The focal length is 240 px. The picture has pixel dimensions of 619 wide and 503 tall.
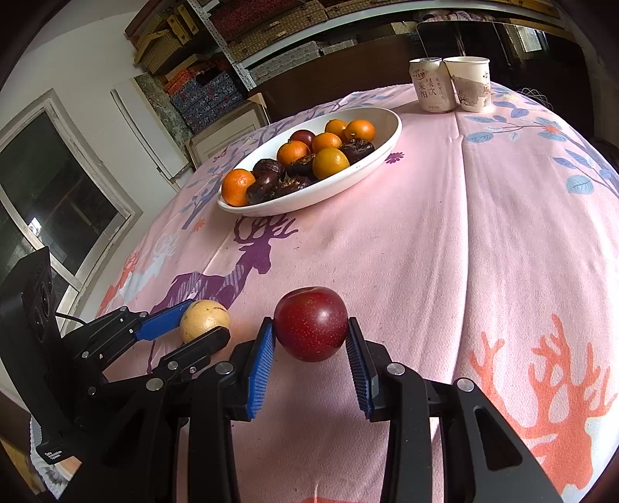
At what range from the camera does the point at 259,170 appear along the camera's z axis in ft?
0.87

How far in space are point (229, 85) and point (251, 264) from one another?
4.661 ft

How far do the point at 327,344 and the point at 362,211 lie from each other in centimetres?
13.3

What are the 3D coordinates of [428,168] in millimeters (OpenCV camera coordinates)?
(116, -94, 201)

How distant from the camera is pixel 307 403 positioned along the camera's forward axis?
0.12 meters

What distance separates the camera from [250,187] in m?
0.25

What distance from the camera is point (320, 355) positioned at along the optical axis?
0.350ft

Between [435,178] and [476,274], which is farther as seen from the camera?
[435,178]

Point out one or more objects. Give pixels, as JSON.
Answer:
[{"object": "white bowl", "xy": [387, 139]}]

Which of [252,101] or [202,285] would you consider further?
[252,101]

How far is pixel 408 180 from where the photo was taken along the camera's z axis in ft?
0.67

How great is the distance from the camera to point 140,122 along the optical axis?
3.298 feet

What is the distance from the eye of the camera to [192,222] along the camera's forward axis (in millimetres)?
376

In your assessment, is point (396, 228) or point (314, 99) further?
point (314, 99)

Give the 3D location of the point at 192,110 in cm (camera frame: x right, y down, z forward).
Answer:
(-80.8, -104.2, 121.9)

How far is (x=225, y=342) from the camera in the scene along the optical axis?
0.15m

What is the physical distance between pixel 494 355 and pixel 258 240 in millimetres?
226

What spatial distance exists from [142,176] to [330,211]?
146.4cm
